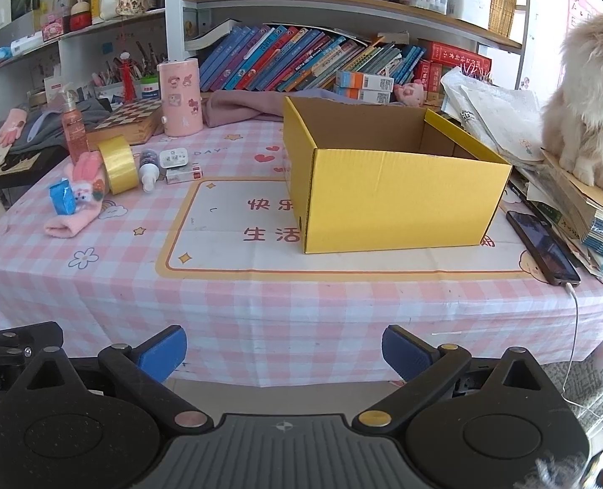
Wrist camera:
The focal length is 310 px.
Query: What distance is the point at (x=451, y=140) from the camera at? Use meters. Leave out the unit.
Result: 0.408
Query: What distance is the point at (x=504, y=139) from the camera at? Use meters. Leave out the unit.
Result: 0.519
Query: What distance is the point at (x=477, y=312) from the camera at? Use meters. Leave out the unit.
Result: 0.299
Query: What distance is the point at (x=42, y=396) from the camera at? Use meters. Leave out the unit.
Result: 0.047
